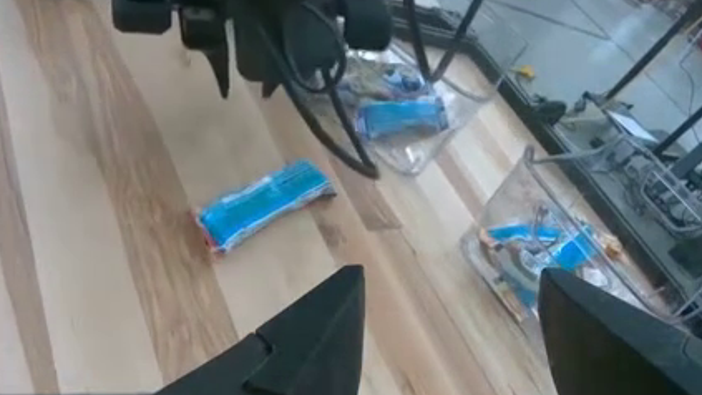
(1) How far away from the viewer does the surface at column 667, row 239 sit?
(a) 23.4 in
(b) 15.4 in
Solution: a
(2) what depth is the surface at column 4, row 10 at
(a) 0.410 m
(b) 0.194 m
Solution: a
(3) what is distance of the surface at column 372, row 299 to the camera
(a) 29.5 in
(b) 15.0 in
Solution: b
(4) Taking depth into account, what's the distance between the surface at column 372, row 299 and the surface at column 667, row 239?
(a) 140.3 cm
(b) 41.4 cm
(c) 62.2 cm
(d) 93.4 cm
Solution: b
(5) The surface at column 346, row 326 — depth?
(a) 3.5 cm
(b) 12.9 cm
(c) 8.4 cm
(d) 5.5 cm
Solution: c
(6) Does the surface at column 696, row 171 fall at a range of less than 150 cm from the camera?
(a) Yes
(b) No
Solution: b
